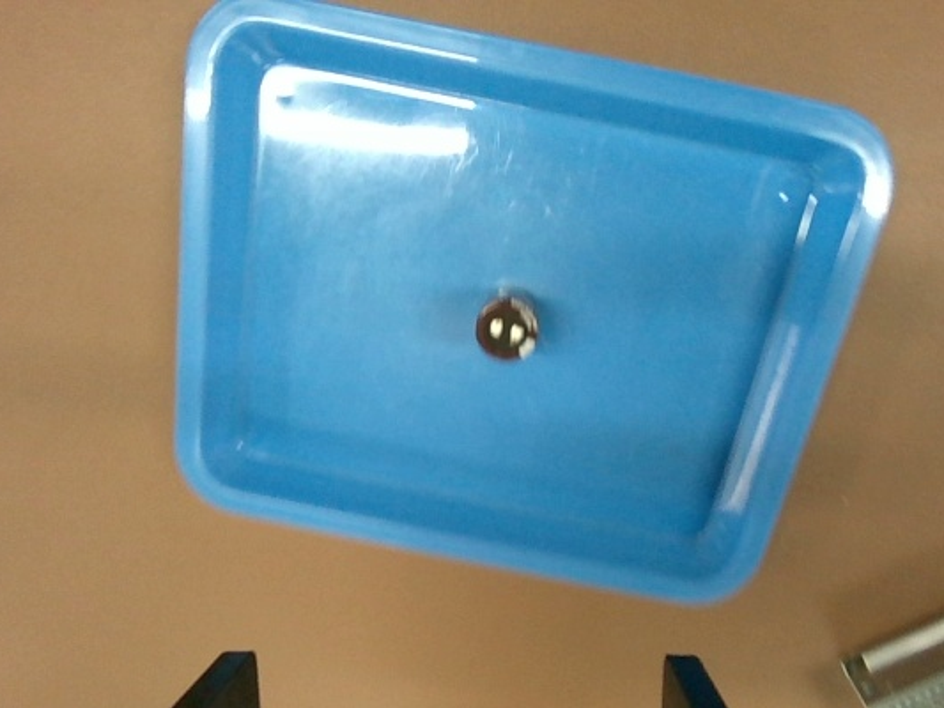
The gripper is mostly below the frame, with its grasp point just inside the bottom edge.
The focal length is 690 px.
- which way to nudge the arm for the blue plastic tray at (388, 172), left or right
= left
